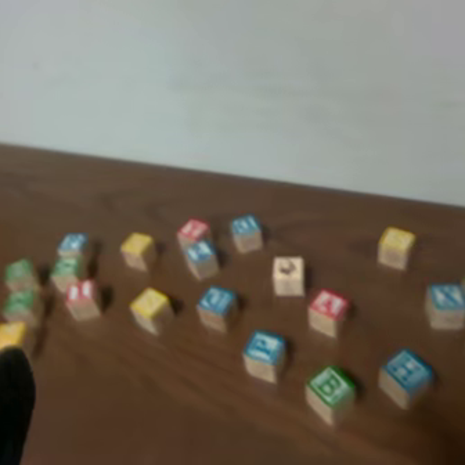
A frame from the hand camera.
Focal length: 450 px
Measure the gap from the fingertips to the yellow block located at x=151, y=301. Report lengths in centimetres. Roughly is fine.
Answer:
40 cm from the fingertips.
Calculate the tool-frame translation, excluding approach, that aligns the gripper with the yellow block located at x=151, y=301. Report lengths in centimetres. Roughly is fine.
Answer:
The in-plane displacement from the gripper axis to the yellow block located at x=151, y=301 amounts to 11 cm left and 21 cm down.
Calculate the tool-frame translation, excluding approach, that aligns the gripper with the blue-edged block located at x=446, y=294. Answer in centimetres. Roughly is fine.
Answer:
In the tool frame, pointing the fingers straight at the blue-edged block located at x=446, y=294 calls for a shift of 19 cm right and 18 cm down.
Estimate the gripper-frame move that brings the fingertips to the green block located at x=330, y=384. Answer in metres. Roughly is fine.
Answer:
Using the gripper's own axes, the move from the fingertips to the green block located at x=330, y=384 is 0.07 m right, 0.21 m down and 0.21 m forward.
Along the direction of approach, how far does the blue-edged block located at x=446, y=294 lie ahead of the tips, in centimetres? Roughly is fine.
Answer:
Around 29 cm to go.
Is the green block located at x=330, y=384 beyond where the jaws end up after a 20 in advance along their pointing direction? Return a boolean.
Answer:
false
